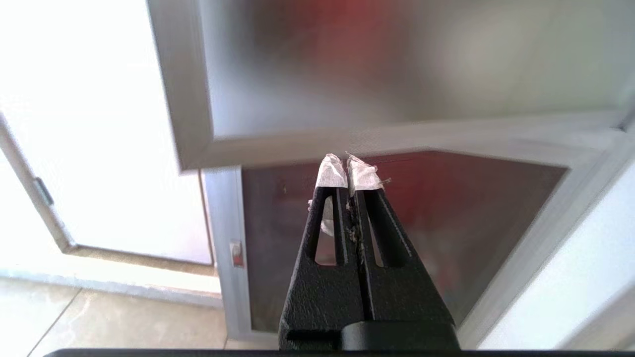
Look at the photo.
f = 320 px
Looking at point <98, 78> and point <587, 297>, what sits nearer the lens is point <587, 297>.
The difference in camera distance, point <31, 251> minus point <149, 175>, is 251 mm.
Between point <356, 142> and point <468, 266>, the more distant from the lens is point <468, 266>.
